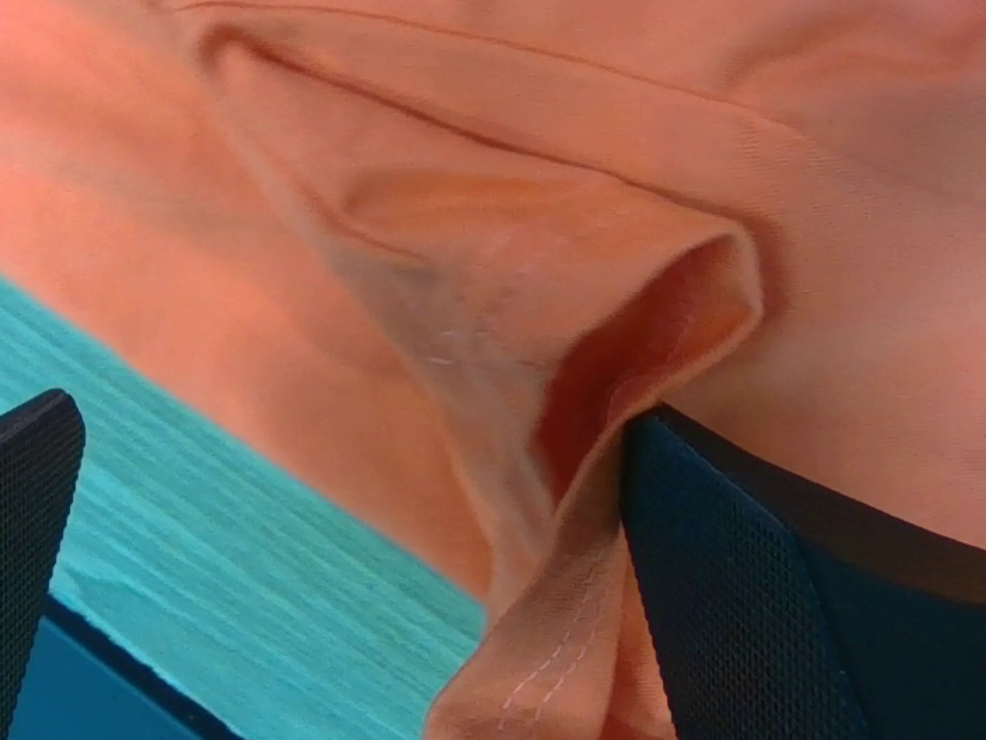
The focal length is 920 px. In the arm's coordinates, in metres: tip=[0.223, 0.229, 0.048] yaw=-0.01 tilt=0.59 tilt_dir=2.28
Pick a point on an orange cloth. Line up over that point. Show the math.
Orange cloth: at (526, 305)
Spot straight below the gripper: (403, 340)
Error right in the image ≈ 0.025 m
Error up in the image ≈ 0.015 m
Image right, in the arm's axes = (cos(yaw), sin(yaw)) = (cos(-0.01), sin(-0.01)) = (1.000, -0.010)
Image up, in the arm's axes = (-sin(yaw), cos(yaw)) = (0.010, 1.000)
Move = error right * image right + error up * image up = 0.025 * (1.000, -0.010) + 0.015 * (0.010, 1.000) = (0.025, 0.015) m
New position = tip + move = (0.223, 0.229) + (0.025, 0.015) = (0.248, 0.244) m
Length of the move = sqrt(0.025^2 + 0.015^2) = 0.029 m
Lined up already (within 0.02 m)? 0.029 >= 0.02, so no
